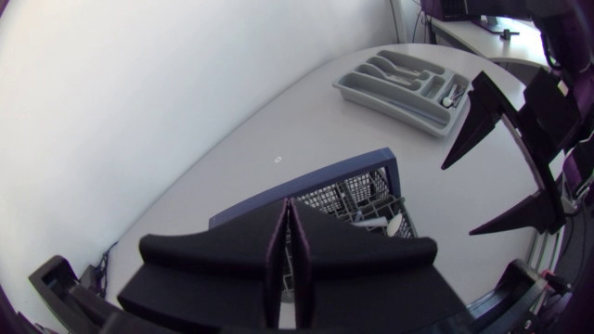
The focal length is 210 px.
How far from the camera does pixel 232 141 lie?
0.690m

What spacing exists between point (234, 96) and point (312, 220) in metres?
0.691

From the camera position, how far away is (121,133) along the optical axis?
1.645 feet

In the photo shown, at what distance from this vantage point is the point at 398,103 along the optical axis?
511 mm

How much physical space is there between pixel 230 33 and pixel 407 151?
2.036ft

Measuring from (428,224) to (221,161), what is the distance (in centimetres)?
58.0

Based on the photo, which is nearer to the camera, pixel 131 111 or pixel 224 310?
pixel 224 310

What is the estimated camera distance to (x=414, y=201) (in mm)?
332

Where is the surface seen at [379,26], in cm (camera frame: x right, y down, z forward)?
(52.8, -72.8, 98.5)

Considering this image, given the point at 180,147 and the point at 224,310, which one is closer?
the point at 224,310

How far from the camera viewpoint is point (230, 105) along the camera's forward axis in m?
0.704

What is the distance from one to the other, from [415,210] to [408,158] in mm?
122

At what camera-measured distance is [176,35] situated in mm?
496

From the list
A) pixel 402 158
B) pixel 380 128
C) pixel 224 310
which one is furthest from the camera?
pixel 380 128

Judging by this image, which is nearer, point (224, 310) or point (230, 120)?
point (224, 310)

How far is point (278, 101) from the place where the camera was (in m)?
0.750

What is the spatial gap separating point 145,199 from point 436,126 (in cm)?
93.5

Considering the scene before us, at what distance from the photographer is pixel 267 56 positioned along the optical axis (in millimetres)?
707

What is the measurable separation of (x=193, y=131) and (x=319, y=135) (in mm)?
417

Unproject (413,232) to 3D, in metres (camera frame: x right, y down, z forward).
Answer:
(0.144, 0.093, 0.199)

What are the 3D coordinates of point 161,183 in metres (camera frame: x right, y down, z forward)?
(-0.453, 0.113, 0.646)

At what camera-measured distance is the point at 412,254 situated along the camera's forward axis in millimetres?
38

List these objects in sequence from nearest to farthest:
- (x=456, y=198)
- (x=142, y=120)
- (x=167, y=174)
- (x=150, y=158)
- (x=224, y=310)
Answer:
(x=224, y=310) → (x=456, y=198) → (x=142, y=120) → (x=150, y=158) → (x=167, y=174)
